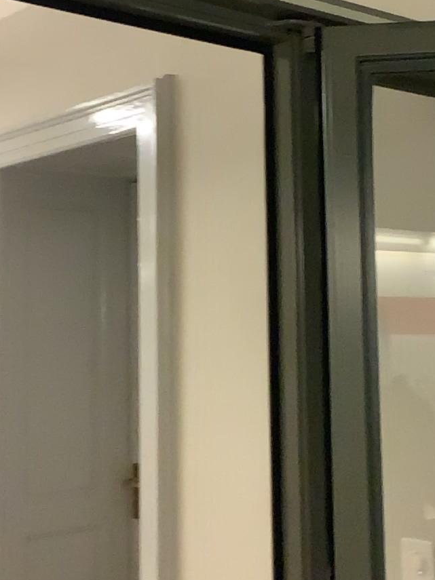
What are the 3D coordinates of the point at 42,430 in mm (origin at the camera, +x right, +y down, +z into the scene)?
(-731, 585, 4625)

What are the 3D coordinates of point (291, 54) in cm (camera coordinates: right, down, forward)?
(12, -38, 170)

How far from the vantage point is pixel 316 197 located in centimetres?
163

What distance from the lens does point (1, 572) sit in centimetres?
449

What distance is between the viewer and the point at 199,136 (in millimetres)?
3491

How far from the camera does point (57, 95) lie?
4.20m

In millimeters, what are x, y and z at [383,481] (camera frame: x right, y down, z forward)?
(304, 350, 1995)

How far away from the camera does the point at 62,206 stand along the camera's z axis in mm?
4700

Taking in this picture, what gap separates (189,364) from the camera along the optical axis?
137 inches

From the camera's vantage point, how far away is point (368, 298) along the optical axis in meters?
1.56

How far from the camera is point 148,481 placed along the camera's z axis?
139 inches

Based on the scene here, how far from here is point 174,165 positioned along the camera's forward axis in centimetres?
358
